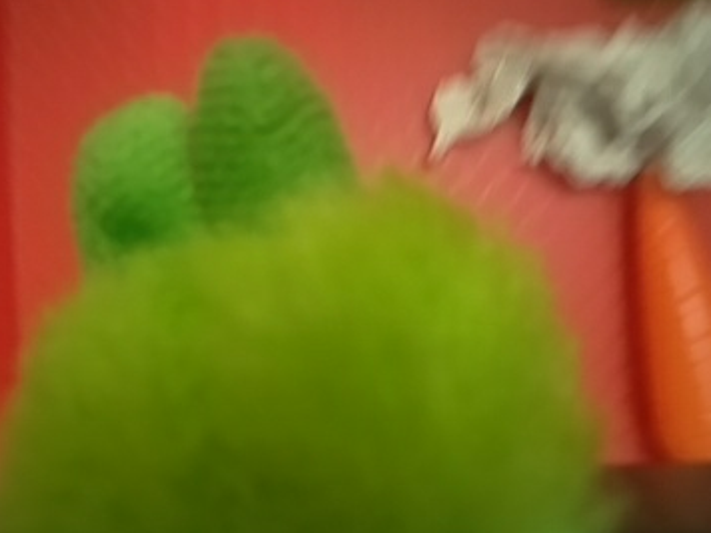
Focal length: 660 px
Question: Say whether the spot at (8, 358) is located less than 28 centimeters from the camera that shot this. Yes or no?
Answer: Yes.

Question: Are the camera and the spot at (686, 192) less than 30 centimeters apart? Yes or no?
Answer: Yes.

Question: Estimate the distance from the camera to the spot at (634, 0). Report lengths in cm.
Answer: 22.7

Question: What's the depth to the spot at (612, 84), in cm?
Answer: 19.5

Question: What's the distance to the spot at (288, 52) from the camera position, in cm?
Answer: 22.1

Question: Looking at this photo, what's the depth of the spot at (158, 26), in cm?
Answer: 21.8

Question: Give me the depth of the spot at (58, 56). Report lengths in cm.
Answer: 21.6

